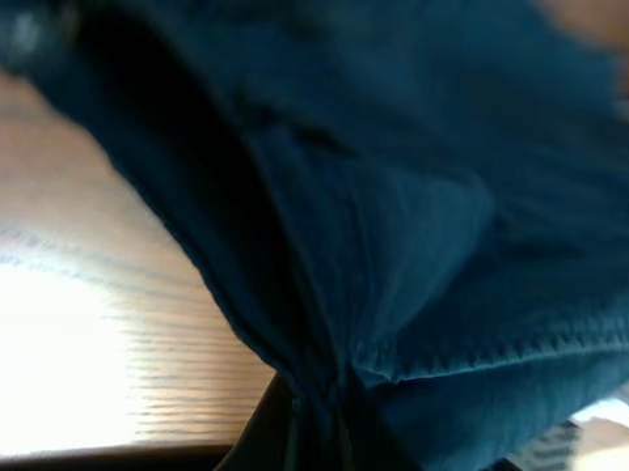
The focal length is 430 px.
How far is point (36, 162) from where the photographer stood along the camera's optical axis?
222 millimetres

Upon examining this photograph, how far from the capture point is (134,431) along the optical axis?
274 millimetres

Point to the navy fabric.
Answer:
(444,223)

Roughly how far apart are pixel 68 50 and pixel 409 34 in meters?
0.23

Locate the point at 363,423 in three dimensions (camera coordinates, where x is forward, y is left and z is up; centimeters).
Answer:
(6.6, -0.8, -2.9)

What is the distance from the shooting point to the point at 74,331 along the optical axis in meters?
0.25

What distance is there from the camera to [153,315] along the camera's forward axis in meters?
0.27

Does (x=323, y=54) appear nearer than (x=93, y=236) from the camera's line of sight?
No

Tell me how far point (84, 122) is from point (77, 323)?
115 millimetres

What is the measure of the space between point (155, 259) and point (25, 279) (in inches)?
2.67

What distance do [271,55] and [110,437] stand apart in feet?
0.87

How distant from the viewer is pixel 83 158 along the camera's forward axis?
0.23 metres

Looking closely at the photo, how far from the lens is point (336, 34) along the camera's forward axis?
0.960ft

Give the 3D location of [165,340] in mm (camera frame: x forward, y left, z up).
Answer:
(274, 96, -68)

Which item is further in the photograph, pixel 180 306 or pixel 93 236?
pixel 180 306

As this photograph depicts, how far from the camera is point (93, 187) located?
0.24 metres

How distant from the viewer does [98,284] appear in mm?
248

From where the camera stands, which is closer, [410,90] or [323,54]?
[323,54]
